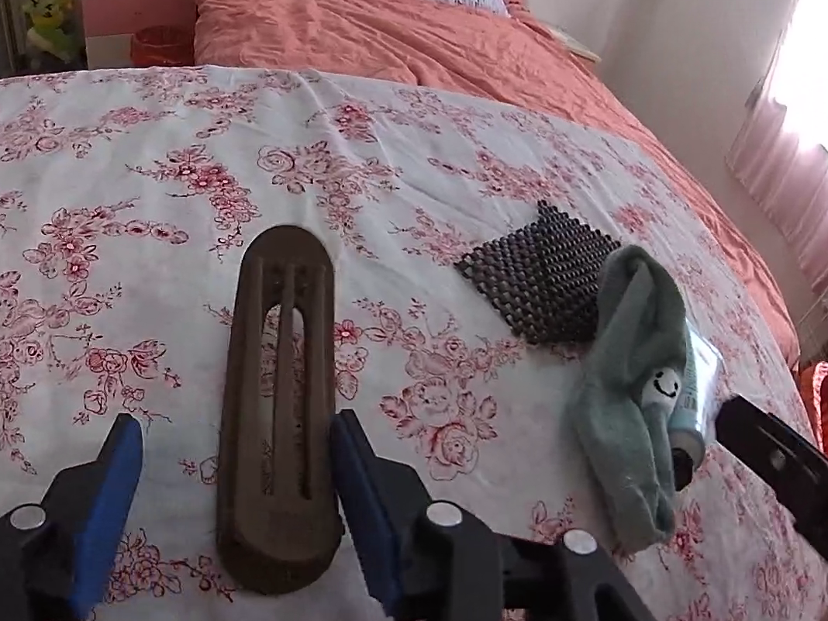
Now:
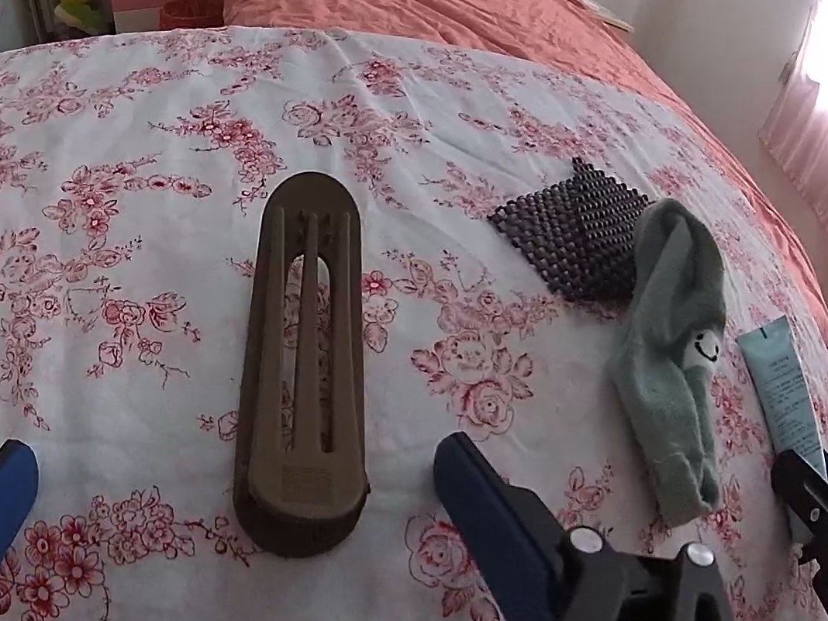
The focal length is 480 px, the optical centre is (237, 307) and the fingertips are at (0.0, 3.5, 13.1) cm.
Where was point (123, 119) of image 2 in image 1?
[101, 160]
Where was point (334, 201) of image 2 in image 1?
[310, 253]
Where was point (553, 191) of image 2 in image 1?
[518, 235]
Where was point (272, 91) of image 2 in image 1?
[247, 135]
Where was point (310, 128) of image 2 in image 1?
[284, 174]
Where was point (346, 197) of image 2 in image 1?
[321, 249]
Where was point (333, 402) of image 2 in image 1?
[309, 449]
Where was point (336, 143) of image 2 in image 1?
[309, 191]
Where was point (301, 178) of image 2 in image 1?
[279, 231]
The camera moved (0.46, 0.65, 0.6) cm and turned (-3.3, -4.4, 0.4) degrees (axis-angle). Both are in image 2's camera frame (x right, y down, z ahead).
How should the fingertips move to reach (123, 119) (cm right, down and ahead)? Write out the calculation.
Same point in image 1: (101, 160)
Lens distortion: too large to triangulate
Depth by eye ≈ 20.2 cm
Right of the camera ≈ -5.2 cm
Down from the camera ≈ -8.5 cm
From the fingertips = (right, down, depth) − fingertips = (-5.2, -8.5, 20.2) − (0.0, 3.5, 13.1) = (-5.2, -12.0, 7.1) cm
Between the fingers? no
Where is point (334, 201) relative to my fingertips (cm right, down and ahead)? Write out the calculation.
Same point in image 1: (310, 253)
Lens distortion: too large to triangulate
Depth by eye ≈ 14.0 cm
Right of the camera = (x − centre x) × depth / focal length = (334 − 237) × 14.0 / 480 = 2.8 cm
Down from the camera = (y − centre y) × depth / focal length = (201 − 307) × 14.0 / 480 = -3.1 cm
From the fingertips = (right, down, depth) − fingertips = (2.8, -3.1, 14.0) − (0.0, 3.5, 13.1) = (2.8, -6.6, 0.9) cm
Between the fingers? no
